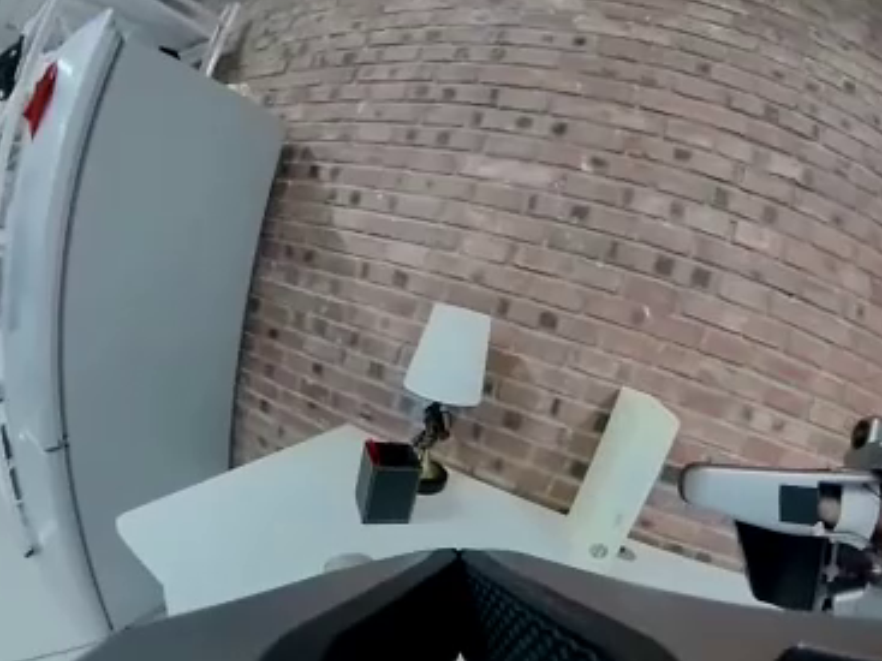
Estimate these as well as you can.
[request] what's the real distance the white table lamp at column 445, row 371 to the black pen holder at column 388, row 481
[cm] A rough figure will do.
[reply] They're about 23 cm apart.
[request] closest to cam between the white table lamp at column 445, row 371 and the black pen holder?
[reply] Closer: the black pen holder
